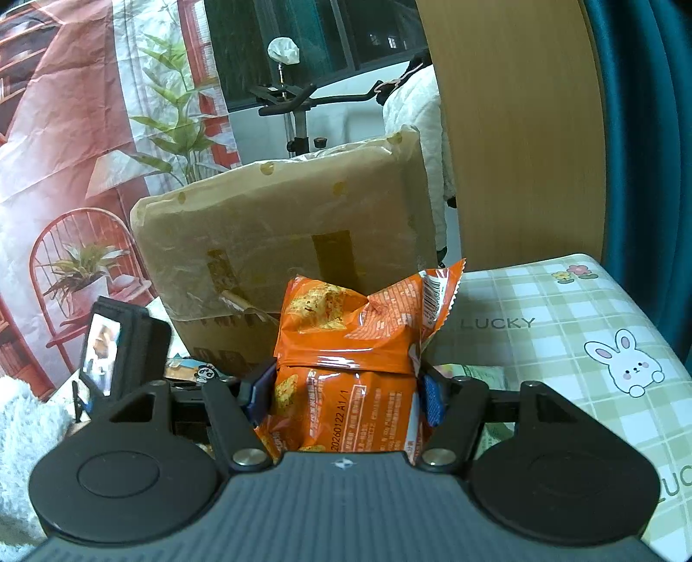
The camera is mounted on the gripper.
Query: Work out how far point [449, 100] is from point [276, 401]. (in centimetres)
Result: Approximately 61.1 cm.
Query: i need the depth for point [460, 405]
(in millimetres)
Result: Approximately 76 mm.
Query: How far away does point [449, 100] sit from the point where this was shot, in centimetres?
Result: Approximately 51.7 cm.
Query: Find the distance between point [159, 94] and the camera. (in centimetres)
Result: Approximately 87.4 cm.
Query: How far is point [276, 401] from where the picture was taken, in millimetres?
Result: Approximately 110 mm.
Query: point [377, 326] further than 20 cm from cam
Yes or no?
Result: No.
